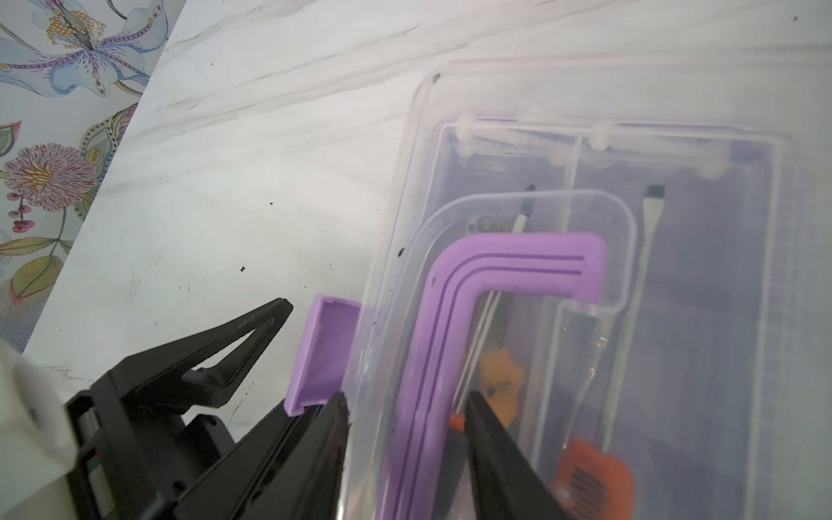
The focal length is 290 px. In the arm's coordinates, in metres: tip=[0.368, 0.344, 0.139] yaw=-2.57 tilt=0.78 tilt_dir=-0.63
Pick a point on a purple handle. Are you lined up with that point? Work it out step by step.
Purple handle: at (495, 265)
Spot straight below the gripper: (404, 409)
Offset right in the picture: about 0.033 m
Offset up in the picture: about 0.043 m
Picture right, in the arm's axes = (cos(yaw), sin(yaw)) = (cos(-2.57), sin(-2.57)) = (-0.841, -0.541)
Picture up, in the arm's axes = (-sin(yaw), cos(yaw)) = (0.541, -0.841)
Move = offset right * picture right + offset up * picture up = 0.033 * (-0.841, -0.541) + 0.043 * (0.541, -0.841) = (-0.004, -0.054) m
Goal = tip + move = (0.368, 0.344) + (-0.004, -0.054) = (0.364, 0.290) m
Length of the move = sqrt((-0.004)^2 + (-0.054)^2) = 0.054 m
Lined up (within 0.02 m)? 0.054 >= 0.02, so no
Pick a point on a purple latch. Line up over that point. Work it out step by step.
Purple latch: at (324, 351)
Spot straight below the gripper: (404, 409)
Offset right in the picture: about -0.053 m
Offset up in the picture: about 0.013 m
Picture right, in the arm's axes = (cos(yaw), sin(yaw)) = (cos(-2.57), sin(-2.57)) = (-0.841, -0.541)
Picture up, in the arm's axes = (-sin(yaw), cos(yaw)) = (0.541, -0.841)
Move = offset right * picture right + offset up * picture up = -0.053 * (-0.841, -0.541) + 0.013 * (0.541, -0.841) = (0.052, 0.018) m
Goal = tip + move = (0.368, 0.344) + (0.052, 0.018) = (0.420, 0.362) m
Length of the move = sqrt(0.052^2 + 0.018^2) = 0.055 m
Lined up before the move (within 0.02 m)? 0.055 >= 0.02, so no
